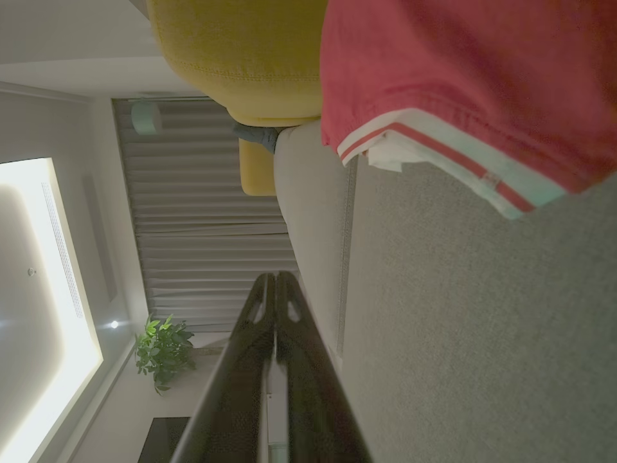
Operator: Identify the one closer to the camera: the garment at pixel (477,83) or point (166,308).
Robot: the garment at pixel (477,83)
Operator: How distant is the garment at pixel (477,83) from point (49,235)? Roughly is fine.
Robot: roughly 3.5 meters
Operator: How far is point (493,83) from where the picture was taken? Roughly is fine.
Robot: roughly 0.1 meters
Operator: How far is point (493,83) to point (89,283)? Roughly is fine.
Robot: roughly 3.9 meters
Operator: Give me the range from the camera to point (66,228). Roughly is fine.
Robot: roughly 2.8 meters
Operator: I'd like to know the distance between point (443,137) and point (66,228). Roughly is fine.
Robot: roughly 3.5 meters
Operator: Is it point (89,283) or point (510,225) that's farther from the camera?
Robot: point (89,283)
